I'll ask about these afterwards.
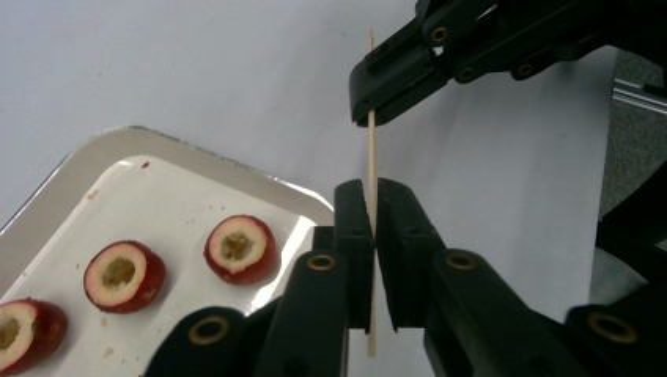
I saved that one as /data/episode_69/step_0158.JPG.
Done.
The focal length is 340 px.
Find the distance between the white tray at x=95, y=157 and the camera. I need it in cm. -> About 17.8 centimetres
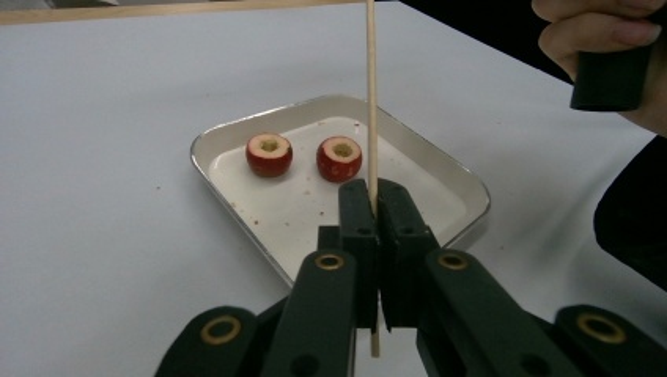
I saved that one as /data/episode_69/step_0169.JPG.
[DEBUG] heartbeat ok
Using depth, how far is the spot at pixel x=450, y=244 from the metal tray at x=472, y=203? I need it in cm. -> About 5.7 centimetres
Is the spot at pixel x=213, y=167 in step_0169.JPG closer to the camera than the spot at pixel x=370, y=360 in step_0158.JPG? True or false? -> False
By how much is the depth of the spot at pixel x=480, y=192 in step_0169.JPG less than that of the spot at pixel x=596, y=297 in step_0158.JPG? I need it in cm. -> 5.4 centimetres
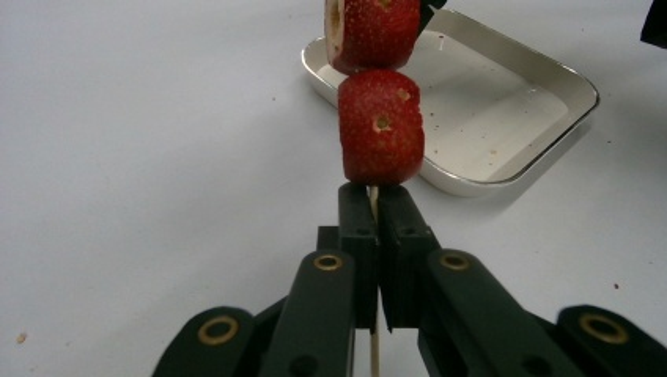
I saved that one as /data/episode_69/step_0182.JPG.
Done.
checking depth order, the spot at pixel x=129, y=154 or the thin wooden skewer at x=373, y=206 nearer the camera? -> The thin wooden skewer at x=373, y=206
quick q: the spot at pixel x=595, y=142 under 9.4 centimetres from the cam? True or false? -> False
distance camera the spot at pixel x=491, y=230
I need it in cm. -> About 16.3 centimetres
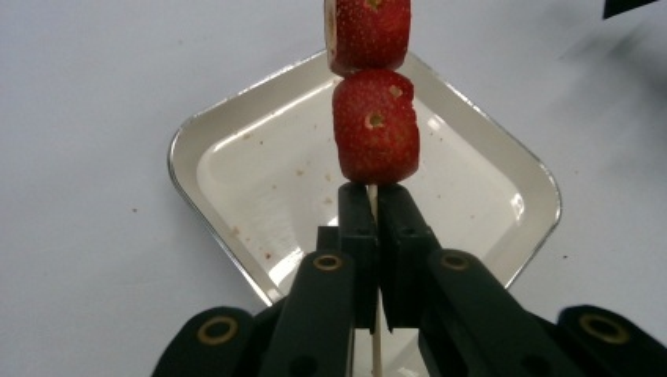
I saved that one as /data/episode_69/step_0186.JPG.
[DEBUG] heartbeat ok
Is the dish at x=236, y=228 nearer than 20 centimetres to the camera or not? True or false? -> True
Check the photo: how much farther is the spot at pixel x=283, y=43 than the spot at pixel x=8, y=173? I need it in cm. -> About 6.6 centimetres
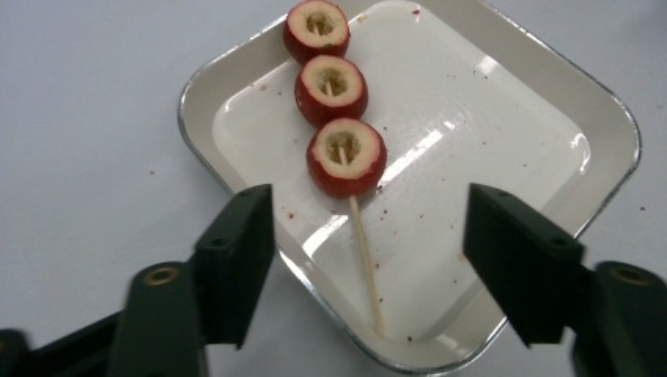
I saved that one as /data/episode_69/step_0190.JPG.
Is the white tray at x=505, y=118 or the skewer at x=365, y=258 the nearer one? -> The skewer
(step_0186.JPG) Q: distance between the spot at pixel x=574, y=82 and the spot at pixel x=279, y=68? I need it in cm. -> About 21.2 centimetres
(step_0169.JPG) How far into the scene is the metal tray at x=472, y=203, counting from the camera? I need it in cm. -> About 22.6 centimetres
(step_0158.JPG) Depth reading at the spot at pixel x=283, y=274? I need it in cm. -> About 16.3 centimetres
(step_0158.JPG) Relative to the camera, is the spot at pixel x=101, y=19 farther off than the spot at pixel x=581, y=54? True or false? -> True
